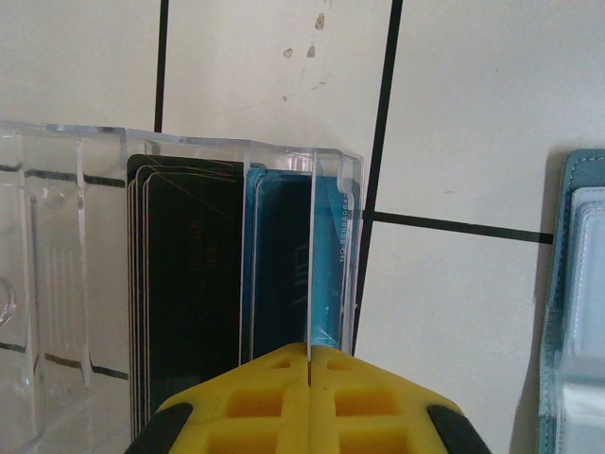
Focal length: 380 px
What's the distance between pixel (43,256) and pixel (582,194) in centimetres?
Answer:
~24.5 cm
Is pixel (316,427) or pixel (582,194) the nearer one?
Answer:
Closer: pixel (316,427)
does the camera sit more than 30 cm from pixel (101,110)
Answer:
no
Can you see whether pixel (150,341) or pixel (43,256) is farther from the camera?
Answer:
Pixel (43,256), by depth.
How much is the distance from pixel (511,260) to pixel (74,107) in centimetres?
Answer:
Somewhere around 20.8 cm.
whether pixel (511,260) is farther from the viewer than pixel (74,107)
Answer:
no
From pixel (316,427), how far is pixel (101,110) in centimetres?
Answer:
The distance is about 17.6 cm.
